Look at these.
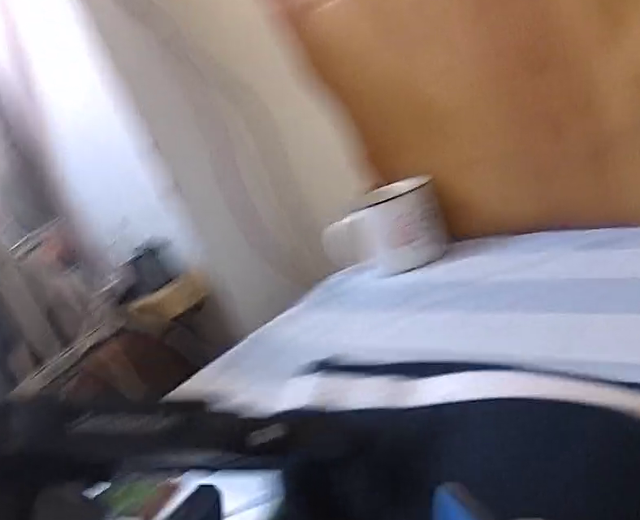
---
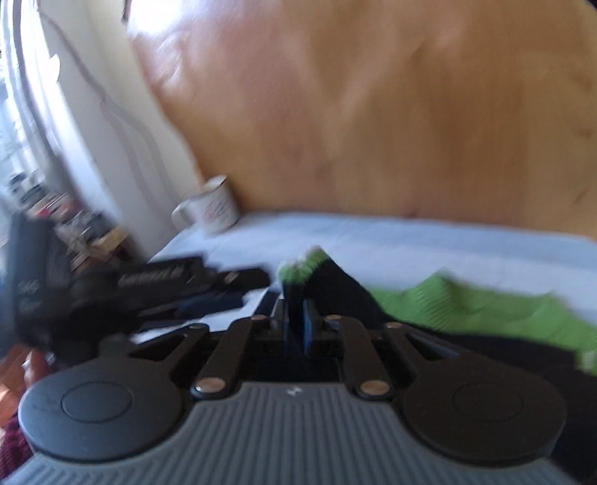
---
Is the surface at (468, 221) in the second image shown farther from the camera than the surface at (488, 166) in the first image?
Nope.
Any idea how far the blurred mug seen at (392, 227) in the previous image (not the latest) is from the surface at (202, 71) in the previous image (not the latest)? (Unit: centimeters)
~37.8 cm.
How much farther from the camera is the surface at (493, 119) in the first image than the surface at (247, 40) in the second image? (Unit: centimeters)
22.4 cm.
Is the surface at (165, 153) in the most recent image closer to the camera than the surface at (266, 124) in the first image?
Yep.
